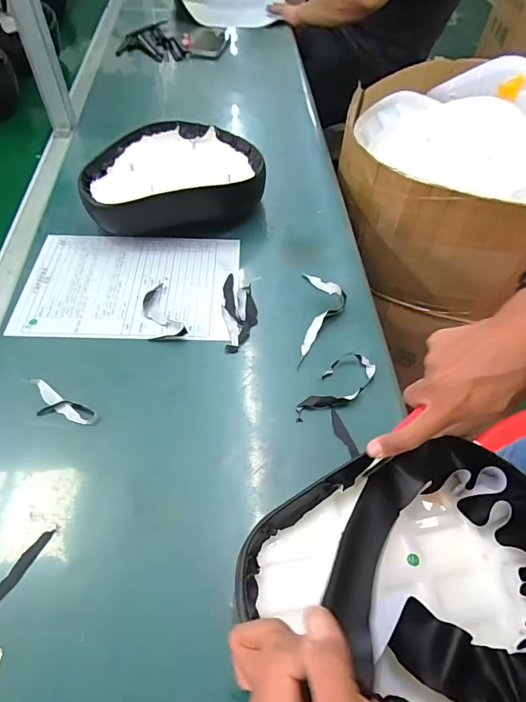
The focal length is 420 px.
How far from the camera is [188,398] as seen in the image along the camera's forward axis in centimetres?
48.1

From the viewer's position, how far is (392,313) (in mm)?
874

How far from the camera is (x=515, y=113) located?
0.841m

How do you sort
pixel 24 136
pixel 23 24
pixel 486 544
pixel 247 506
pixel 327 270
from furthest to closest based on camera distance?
pixel 24 136
pixel 23 24
pixel 327 270
pixel 247 506
pixel 486 544

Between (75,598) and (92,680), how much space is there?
0.066 metres

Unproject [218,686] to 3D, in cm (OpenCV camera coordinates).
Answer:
(-3.5, 26.4, 30.0)

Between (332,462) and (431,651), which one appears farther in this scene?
(332,462)

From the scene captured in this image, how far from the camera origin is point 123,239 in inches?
26.39

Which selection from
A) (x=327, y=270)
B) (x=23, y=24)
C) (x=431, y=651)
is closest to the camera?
(x=431, y=651)

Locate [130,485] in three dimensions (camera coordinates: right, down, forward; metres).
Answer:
(-0.136, 0.140, 0.416)

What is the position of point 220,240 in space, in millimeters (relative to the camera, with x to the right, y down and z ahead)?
(-66, -163, 682)

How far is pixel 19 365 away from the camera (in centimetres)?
50.3

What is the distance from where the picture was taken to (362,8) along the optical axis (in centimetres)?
117.3

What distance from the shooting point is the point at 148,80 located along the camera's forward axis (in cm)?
123.8

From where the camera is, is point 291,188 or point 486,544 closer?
point 486,544

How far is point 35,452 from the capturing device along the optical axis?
0.430m

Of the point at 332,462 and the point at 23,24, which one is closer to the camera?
the point at 332,462

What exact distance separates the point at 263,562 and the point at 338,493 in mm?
86

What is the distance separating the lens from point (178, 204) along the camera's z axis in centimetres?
63.8

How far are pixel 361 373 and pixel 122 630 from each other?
36.9cm

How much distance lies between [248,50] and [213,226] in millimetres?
830

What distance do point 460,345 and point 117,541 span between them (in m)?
0.344

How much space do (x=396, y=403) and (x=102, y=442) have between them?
0.331m
